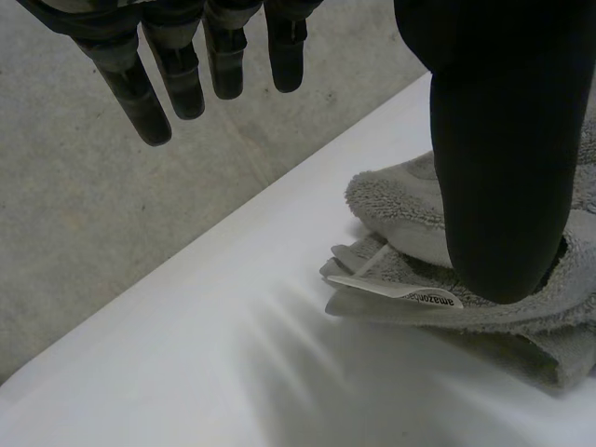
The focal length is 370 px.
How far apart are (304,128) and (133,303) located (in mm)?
450

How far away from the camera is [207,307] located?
465mm

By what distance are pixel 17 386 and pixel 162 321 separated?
0.26 m

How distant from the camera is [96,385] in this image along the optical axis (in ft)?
1.44

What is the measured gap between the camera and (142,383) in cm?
40.1

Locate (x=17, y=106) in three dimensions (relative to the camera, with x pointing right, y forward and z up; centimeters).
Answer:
(-42.4, 54.6, 18.1)

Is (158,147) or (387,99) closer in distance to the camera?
(158,147)

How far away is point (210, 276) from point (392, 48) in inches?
24.32

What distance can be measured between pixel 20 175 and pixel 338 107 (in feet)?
1.88

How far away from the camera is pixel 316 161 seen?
698mm

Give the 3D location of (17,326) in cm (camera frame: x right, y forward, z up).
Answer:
(-46.0, 59.1, -16.3)

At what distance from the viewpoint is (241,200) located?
27.73 inches

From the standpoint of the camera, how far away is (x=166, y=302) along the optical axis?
53.2 cm

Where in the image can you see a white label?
(399,291)

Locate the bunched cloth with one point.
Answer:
(410,200)

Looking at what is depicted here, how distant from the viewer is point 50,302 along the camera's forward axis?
60.5cm

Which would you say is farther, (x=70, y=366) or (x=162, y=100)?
(x=162, y=100)

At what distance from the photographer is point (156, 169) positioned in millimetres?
637

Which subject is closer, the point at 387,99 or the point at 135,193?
the point at 135,193
